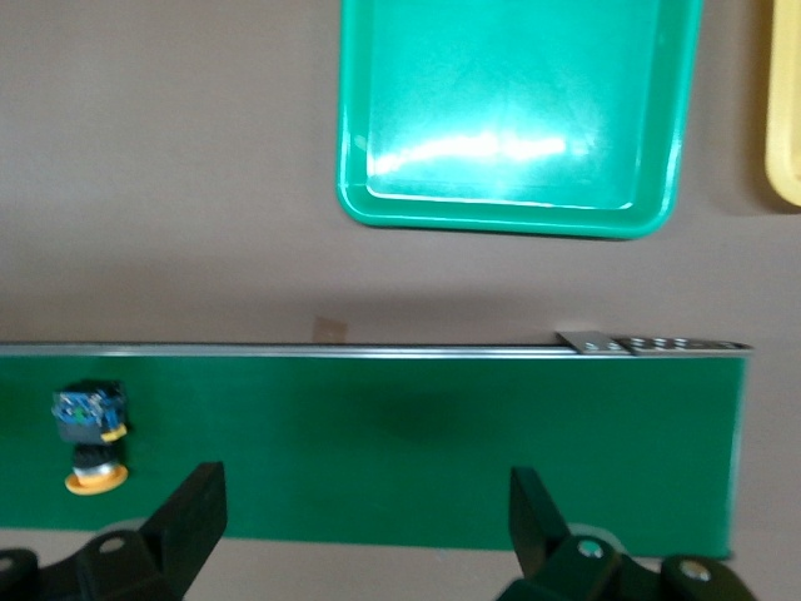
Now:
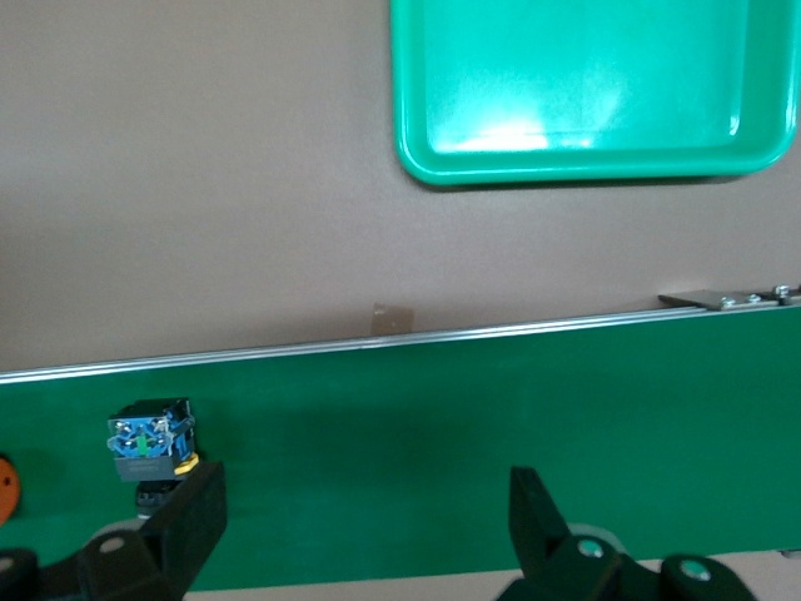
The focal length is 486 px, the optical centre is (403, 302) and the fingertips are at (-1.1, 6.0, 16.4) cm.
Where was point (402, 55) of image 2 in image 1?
[344, 116]
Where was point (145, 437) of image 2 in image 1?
[81, 409]
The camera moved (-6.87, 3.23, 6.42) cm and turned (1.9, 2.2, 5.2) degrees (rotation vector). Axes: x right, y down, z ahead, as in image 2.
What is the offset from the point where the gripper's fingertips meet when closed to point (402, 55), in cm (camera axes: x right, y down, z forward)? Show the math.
Same point in image 1: (344, 116)
Lens distortion: small
Corrected for the turn = (344, 116) rotated by (-1.9, -2.2, -5.2) degrees = (310, 140)
Shift in x = 310 - 402 = -92 px
Pixels from centre = 310 - 403 = -93 px
Depth = (focal length · move right - pixels from centre · move ahead) / shift = (486 · (-6.87) - (-93) · 6.42) / (-92) = (-3338.82 - (-597.06)) / (-92) = -2741.76 / (-92) = 29.8 cm
Right of the camera ≈ -0.1 cm
Down from the camera ≈ -15.3 cm
From the fingertips = (right, down, depth) - fingertips = (-0.1, -15.3, 29.8) - (-1.1, 6.0, 16.4) = (1.0, -21.3, 13.4) cm
If I closed now, would that point be between the fingertips? no
